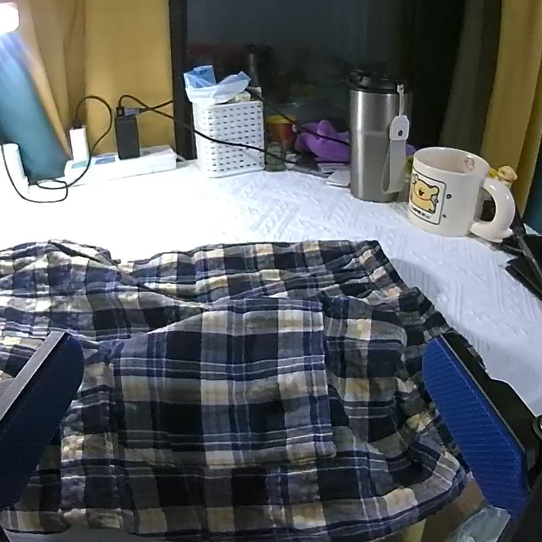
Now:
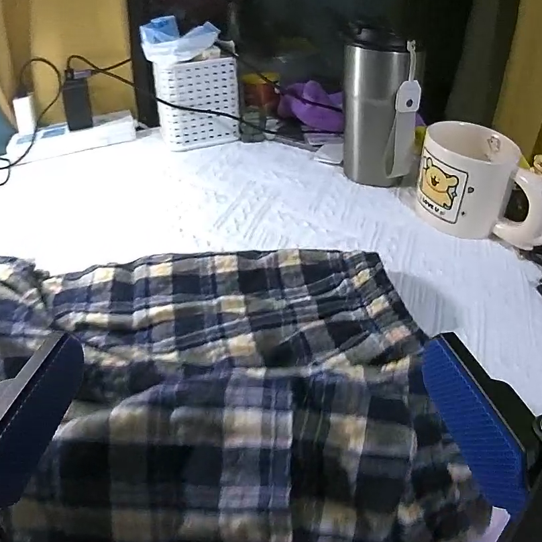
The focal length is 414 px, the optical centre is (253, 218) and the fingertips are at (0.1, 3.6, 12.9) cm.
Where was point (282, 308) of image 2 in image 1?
[307, 277]
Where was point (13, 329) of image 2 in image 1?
[107, 287]
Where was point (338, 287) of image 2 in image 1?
[348, 264]
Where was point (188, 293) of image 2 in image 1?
[236, 269]
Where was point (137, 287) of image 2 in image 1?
[197, 265]
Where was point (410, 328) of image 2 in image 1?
[402, 288]
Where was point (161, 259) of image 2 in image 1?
[214, 247]
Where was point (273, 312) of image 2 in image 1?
[301, 279]
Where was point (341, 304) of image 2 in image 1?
[351, 274]
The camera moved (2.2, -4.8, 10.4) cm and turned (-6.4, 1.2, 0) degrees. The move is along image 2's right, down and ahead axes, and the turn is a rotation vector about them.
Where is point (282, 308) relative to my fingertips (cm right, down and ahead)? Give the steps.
Same point in image 1: (307, 277)
Lens distortion: small
With the camera's turn undone = (307, 277) rotated by (6.4, -1.2, 0) degrees = (298, 230)
Disparity in y = 230 - 308 = -78 px
Pixels from centre = 230 - 218 = 12 px
Depth = (focal length * move down - pixels from centre * move ahead) / disparity = (414 * (-4.8) - 12 * 10.4) / (-78) = (-1987.2 - 124.8) / (-78) = -2112 / (-78) = 27.1 cm
Right of the camera ~ 1.9 cm
Down from the camera ~ 6.1 cm
Offset = (right, down, depth) - fingertips = (1.9, 6.1, 27.1) - (0.1, 3.6, 12.9) = (1.8, 2.5, 14.2) cm
Would closing now pinch that exact spot? no
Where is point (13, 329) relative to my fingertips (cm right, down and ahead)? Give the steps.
Same point in image 1: (107, 287)
Lens distortion: too large to triangulate
Estimated depth ~ 22.1 cm
Right of the camera ~ -15.0 cm
Down from the camera ~ 7.0 cm
Offset = (right, down, depth) - fingertips = (-15.0, 7.0, 22.1) - (0.1, 3.6, 12.9) = (-15.1, 3.4, 9.2) cm
Would closing now pinch that exact spot? no
